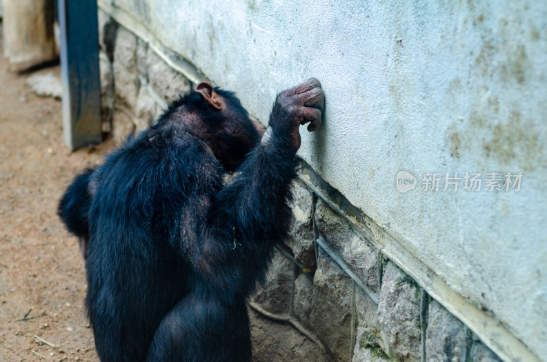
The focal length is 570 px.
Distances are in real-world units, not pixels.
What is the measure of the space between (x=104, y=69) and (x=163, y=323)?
3867mm

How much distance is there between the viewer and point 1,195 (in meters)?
4.80

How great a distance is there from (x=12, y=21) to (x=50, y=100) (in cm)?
137

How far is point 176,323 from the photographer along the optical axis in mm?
2558

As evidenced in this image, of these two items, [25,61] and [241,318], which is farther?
[25,61]

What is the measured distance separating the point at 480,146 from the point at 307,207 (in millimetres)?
1340

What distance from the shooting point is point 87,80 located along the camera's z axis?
5398mm

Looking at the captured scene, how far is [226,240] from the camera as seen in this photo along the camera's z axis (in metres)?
2.39

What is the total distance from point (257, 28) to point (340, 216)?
110 centimetres

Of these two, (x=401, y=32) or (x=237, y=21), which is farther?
(x=237, y=21)

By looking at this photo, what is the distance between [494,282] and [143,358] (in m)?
1.73

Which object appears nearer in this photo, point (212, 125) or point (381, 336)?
point (381, 336)

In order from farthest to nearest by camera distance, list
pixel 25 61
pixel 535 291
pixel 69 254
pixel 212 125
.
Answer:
pixel 25 61 → pixel 69 254 → pixel 212 125 → pixel 535 291

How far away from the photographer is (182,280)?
270 cm

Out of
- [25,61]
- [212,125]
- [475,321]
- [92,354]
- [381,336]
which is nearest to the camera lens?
[475,321]

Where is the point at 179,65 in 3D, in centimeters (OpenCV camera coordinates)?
(-72, -88, 433)

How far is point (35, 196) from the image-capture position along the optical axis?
483 centimetres

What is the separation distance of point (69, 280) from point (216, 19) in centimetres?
204

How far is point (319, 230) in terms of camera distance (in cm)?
275

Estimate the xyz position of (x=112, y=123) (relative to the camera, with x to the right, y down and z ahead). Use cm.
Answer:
(-165, -59, 580)

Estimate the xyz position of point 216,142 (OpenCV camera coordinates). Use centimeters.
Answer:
(-28, -19, 283)

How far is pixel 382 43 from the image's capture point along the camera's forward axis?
1985mm

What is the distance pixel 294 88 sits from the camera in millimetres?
2348
